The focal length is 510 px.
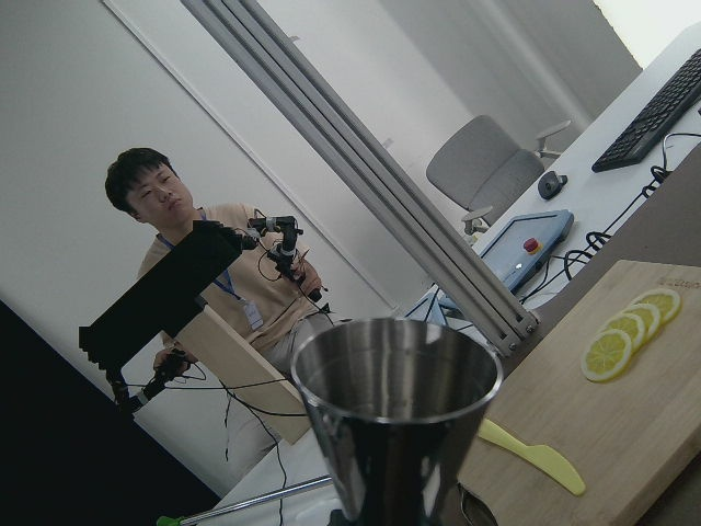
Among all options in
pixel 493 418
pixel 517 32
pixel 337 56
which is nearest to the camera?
pixel 493 418

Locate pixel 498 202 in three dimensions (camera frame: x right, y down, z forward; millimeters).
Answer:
(652, -282, 2250)

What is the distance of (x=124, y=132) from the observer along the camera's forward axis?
2.350m

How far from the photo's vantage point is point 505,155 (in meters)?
2.347

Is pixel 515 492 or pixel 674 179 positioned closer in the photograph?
pixel 515 492

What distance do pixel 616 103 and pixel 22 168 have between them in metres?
2.362

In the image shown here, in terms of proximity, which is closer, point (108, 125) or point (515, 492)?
point (515, 492)

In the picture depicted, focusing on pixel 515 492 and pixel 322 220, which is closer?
pixel 515 492

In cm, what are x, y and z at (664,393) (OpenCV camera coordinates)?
(26.7, 10.9, 43.2)

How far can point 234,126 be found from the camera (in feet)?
8.158

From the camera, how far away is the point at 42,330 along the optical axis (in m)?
2.302

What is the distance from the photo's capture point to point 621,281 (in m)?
0.597

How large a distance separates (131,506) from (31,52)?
2.086m

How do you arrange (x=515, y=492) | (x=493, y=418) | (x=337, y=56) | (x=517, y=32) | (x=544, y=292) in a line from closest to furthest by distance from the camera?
1. (x=515, y=492)
2. (x=493, y=418)
3. (x=544, y=292)
4. (x=517, y=32)
5. (x=337, y=56)

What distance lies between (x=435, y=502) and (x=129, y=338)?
1.112m

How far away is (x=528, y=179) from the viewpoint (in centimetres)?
227.9

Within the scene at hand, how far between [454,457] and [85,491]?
2.567 m

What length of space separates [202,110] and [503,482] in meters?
2.326

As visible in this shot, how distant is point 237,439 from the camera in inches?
58.11

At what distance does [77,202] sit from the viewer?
2315 millimetres

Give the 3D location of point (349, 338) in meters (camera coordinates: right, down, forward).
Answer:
(-0.001, 0.037, 0.262)

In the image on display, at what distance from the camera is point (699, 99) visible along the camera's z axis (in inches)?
43.71

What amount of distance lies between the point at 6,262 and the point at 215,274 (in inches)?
63.15
